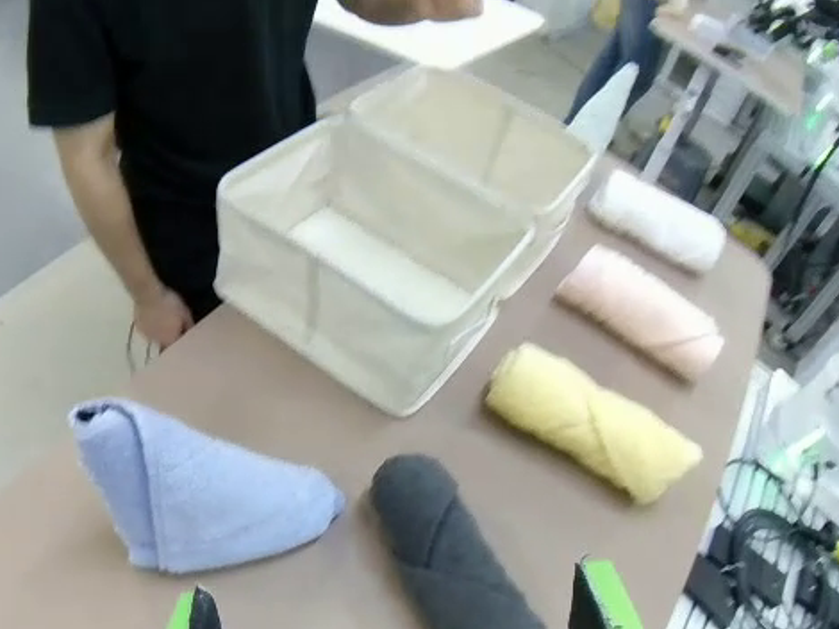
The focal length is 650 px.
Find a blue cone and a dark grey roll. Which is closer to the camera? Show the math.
Blue cone: at (199, 488), depth ≈ 46.4 cm
Dark grey roll: at (454, 563), depth ≈ 51.5 cm
Compare the depths: 46.4 < 51.5
Closer to the camera: blue cone
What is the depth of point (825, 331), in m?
2.022
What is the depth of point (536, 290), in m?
0.806
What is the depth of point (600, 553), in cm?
61.4
